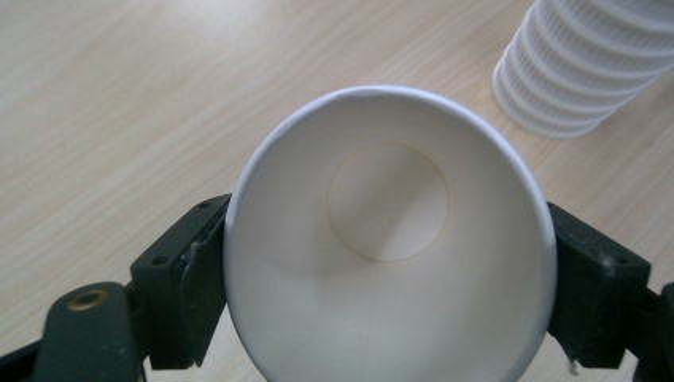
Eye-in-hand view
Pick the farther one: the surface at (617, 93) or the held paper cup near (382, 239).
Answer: The surface at (617, 93).
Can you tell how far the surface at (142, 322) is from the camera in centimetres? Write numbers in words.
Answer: Six centimetres.
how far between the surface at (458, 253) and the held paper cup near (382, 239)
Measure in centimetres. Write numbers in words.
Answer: Three centimetres.
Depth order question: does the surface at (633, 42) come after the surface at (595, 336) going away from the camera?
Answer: Yes.
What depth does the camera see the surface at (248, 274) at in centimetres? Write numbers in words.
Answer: Nine centimetres.
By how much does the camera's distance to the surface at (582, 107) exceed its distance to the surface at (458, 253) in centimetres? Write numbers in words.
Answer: Nine centimetres.
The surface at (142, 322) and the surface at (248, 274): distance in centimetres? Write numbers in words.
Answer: Three centimetres.
